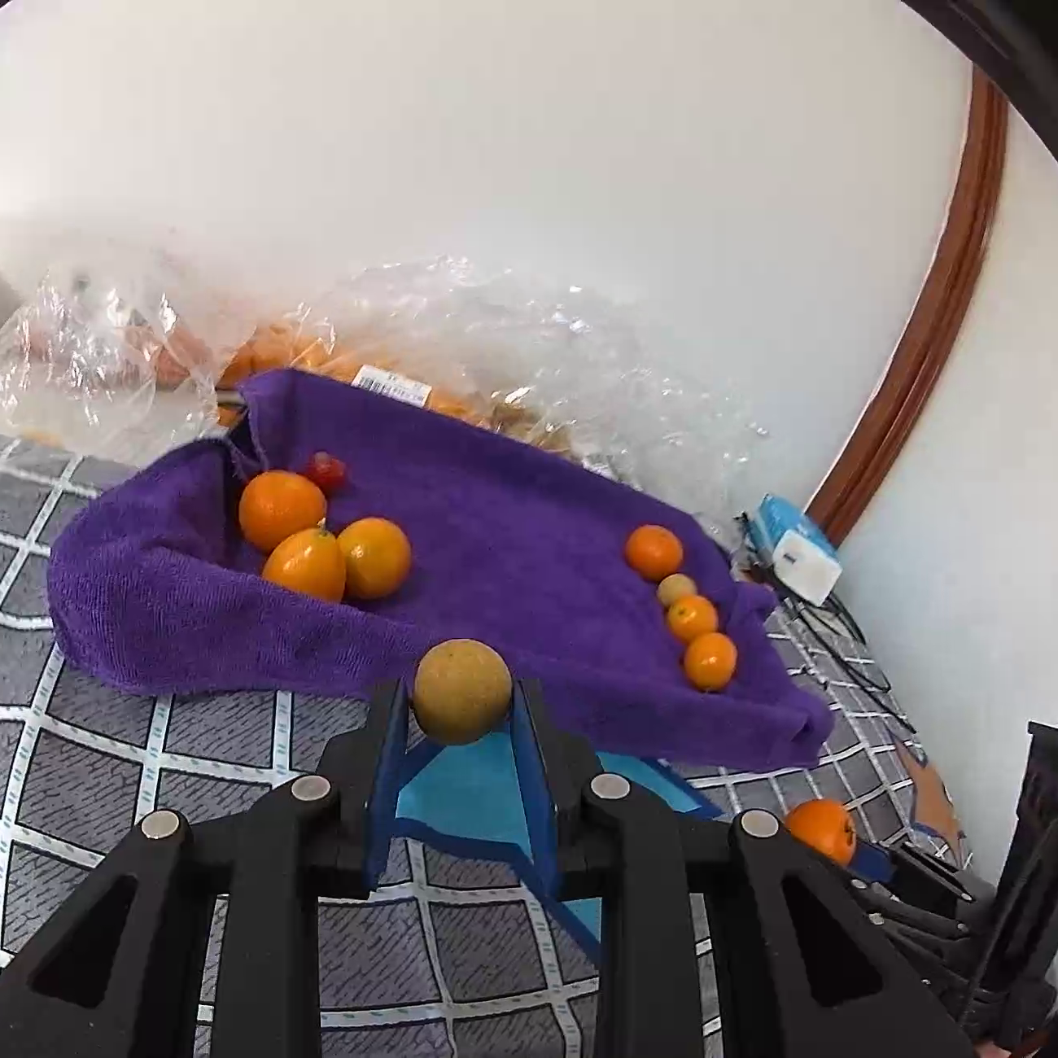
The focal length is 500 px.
- If the arm drove the camera straight at either of the small red fruit seen at column 328, row 470 or the small tan-brown round fruit seen at column 462, row 690 at the same speed, which would leave more time to stop before impact?
- the small red fruit
- Which thirds line could the small red fruit seen at column 328, row 470 reach without crossing the centre of the frame: right or left?
- left
- With two side-by-side cameras at this spot, which would have the smaller pixel offset between views: the small tan-brown round fruit seen at column 462, row 690 or the small red fruit seen at column 328, row 470?
- the small red fruit
